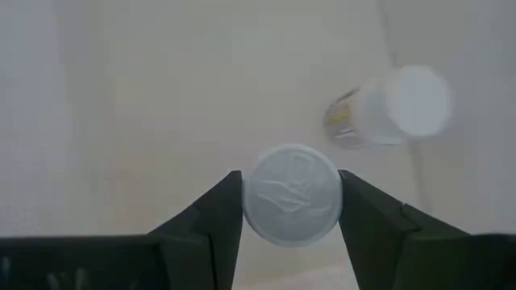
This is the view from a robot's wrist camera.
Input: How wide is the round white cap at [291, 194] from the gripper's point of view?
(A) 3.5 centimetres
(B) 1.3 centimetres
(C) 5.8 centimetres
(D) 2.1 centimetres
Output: (A) 3.5 centimetres
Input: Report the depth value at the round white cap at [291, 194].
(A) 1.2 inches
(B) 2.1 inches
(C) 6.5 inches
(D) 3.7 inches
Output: (D) 3.7 inches
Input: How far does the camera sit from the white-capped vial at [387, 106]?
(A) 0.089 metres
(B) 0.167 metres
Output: (B) 0.167 metres
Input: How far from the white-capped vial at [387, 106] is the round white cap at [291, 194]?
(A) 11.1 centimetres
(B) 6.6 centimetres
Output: (A) 11.1 centimetres
